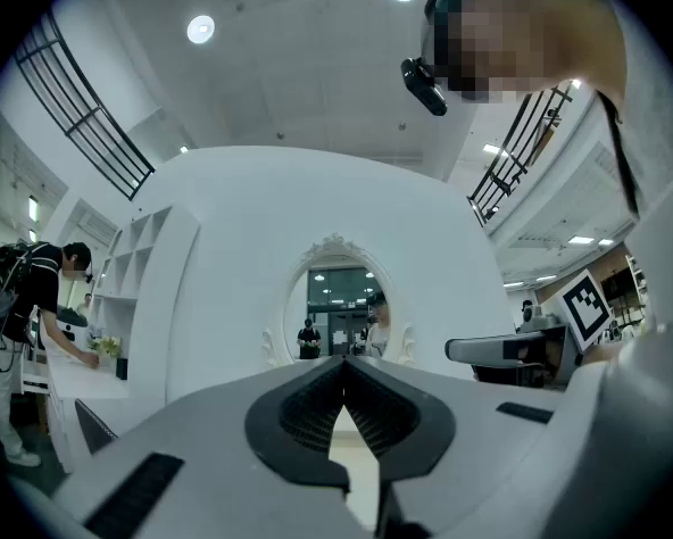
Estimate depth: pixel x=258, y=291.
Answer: roughly 79.0 cm
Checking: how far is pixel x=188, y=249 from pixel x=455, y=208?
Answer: roughly 173.6 cm
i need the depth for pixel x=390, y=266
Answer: roughly 76.9 cm
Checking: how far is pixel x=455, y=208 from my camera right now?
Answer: roughly 91.5 cm
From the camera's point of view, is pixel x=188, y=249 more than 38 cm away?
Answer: yes
